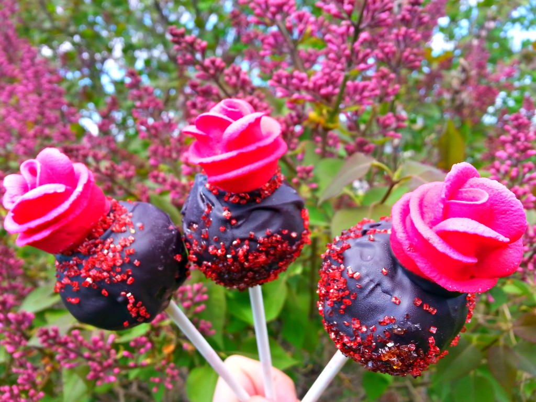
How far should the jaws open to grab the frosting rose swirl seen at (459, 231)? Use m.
~0.032 m
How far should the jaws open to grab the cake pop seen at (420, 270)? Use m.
~0.036 m
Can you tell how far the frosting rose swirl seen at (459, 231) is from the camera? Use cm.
~12.0 cm
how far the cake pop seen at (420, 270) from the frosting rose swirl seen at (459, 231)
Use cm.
~1.8 cm
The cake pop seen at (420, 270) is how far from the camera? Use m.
~0.133 m
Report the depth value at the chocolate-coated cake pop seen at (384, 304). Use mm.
~135 mm
